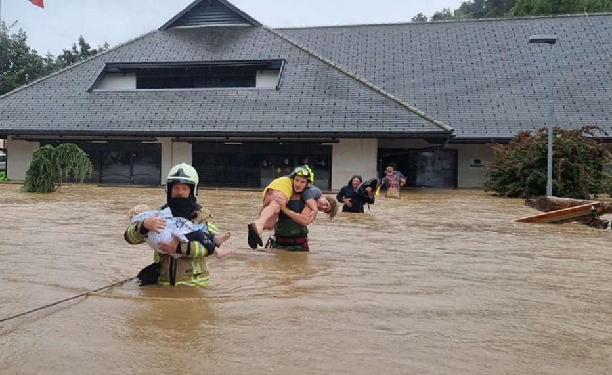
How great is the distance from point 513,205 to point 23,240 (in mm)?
13869

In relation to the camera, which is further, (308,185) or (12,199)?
(12,199)

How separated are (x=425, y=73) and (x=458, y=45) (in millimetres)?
3179

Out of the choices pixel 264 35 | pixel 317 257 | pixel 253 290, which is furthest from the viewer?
pixel 264 35

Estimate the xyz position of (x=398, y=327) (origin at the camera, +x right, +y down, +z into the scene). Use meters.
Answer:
(0.70, 1.05, 4.24)

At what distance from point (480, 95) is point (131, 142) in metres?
16.3

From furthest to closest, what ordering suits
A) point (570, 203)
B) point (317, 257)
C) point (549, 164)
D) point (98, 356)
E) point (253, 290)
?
1. point (549, 164)
2. point (570, 203)
3. point (317, 257)
4. point (253, 290)
5. point (98, 356)

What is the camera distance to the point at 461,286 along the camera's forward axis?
18.9ft

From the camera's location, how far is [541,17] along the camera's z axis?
3094cm

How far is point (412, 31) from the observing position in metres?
32.1

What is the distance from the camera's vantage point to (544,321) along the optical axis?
448cm

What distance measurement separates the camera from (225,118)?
2453 centimetres

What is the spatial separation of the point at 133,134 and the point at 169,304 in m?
21.0

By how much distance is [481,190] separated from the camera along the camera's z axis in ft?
81.4

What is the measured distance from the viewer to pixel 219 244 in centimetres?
512

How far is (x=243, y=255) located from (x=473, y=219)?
7.11m

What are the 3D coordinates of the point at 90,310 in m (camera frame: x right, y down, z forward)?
(-1.71, 0.98, 4.50)

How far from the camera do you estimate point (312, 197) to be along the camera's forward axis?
299 inches

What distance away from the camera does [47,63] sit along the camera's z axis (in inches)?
2019

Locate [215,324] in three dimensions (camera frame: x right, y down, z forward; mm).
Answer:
(-676, 1015, 4211)

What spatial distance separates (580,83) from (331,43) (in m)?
13.2

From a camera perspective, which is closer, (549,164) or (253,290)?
(253,290)

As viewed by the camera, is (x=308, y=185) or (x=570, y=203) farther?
(x=570, y=203)
